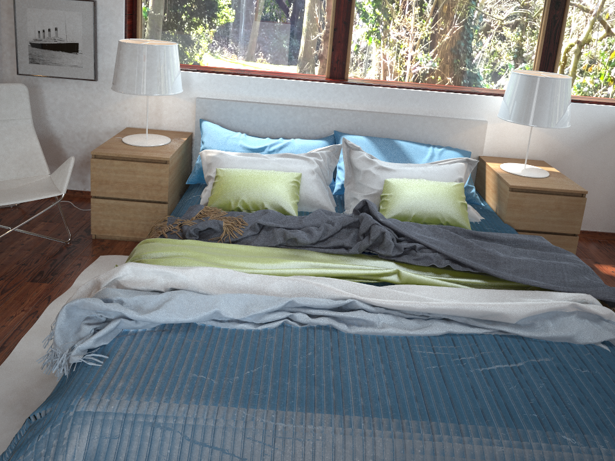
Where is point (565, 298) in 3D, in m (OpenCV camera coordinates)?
(0.96, 0.25, 2.17)

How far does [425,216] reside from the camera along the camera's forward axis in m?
2.89

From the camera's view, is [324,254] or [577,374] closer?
[577,374]

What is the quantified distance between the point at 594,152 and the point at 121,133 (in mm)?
3033

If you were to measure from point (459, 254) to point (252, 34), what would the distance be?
2.00 meters

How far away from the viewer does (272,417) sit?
5.38 ft

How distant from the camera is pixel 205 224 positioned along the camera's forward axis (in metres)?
2.52

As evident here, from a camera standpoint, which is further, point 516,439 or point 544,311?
point 544,311

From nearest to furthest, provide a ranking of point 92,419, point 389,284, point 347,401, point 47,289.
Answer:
1. point 92,419
2. point 347,401
3. point 389,284
4. point 47,289

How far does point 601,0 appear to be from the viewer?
11.1ft

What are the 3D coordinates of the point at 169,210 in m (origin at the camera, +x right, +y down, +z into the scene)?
(-0.77, -0.12, 3.17)

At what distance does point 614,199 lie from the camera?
3.76 meters

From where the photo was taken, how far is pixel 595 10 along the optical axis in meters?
3.41

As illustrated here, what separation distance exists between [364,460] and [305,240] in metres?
1.01

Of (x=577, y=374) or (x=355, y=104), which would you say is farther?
(x=355, y=104)

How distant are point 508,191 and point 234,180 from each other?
4.91 ft

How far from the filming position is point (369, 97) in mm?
3505

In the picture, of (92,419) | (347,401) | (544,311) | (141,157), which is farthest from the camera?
(141,157)

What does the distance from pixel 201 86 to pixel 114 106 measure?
1.92ft

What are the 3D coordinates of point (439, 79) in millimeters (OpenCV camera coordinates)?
(871, -985, 3591)

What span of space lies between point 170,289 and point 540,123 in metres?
2.17

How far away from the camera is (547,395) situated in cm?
181

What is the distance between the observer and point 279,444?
159 cm
